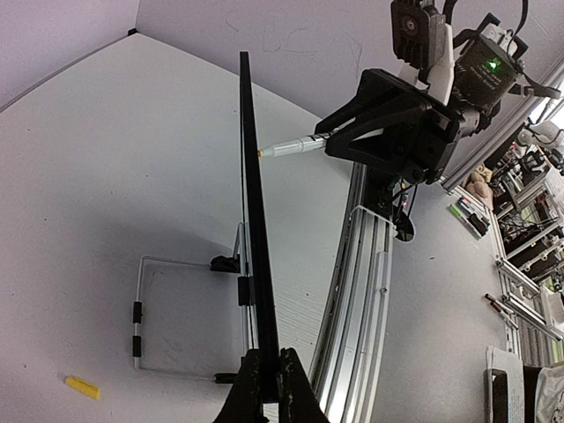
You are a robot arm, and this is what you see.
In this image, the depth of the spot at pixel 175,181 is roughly 18.6 inches.
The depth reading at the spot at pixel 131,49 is 25.9 inches.
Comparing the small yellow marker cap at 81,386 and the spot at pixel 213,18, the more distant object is the spot at pixel 213,18.
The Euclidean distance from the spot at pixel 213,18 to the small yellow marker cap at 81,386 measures 32.5 inches.
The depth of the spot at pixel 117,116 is 19.9 inches.
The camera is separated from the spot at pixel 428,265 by 22.7 inches.
